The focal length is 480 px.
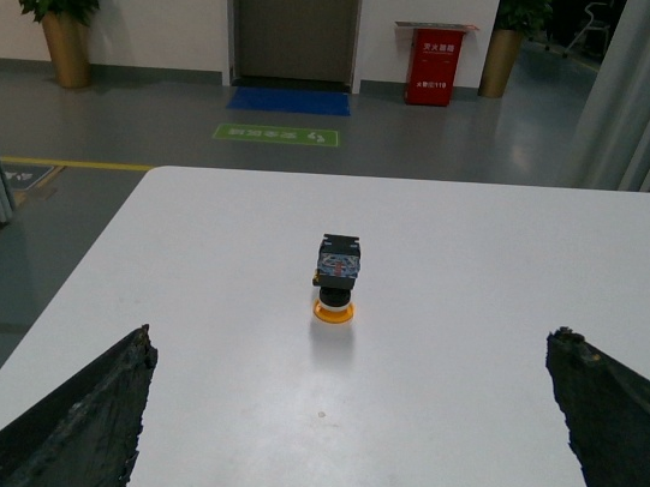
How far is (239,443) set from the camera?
1.048ft

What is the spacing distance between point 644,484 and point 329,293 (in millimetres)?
350

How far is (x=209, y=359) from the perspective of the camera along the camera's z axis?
1.273 feet

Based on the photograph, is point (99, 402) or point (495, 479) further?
point (495, 479)

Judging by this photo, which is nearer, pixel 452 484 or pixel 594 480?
pixel 594 480

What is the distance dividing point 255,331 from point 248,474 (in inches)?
5.52

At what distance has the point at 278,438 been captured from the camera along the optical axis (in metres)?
0.324

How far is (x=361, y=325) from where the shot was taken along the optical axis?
436 mm

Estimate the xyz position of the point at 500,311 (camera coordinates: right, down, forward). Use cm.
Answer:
(16.9, 6.6, 47.1)

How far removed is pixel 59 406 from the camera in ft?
0.236

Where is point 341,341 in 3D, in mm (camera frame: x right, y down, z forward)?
(14, 85, 416)

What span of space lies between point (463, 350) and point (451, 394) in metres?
0.056

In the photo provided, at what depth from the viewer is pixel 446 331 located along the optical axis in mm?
435

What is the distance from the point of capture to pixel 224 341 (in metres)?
0.408

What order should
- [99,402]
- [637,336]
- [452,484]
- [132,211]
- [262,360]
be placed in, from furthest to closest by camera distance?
[132,211]
[637,336]
[262,360]
[452,484]
[99,402]

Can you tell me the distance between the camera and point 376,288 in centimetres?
48.8

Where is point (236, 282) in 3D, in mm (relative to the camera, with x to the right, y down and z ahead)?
(-91, 40, 484)

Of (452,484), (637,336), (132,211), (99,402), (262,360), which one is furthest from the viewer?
(132,211)

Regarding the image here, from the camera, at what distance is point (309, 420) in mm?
339

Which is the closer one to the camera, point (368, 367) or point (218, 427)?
point (218, 427)

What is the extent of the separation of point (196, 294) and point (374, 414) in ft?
0.692

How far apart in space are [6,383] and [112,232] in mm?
242

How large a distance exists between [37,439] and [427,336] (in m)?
0.390
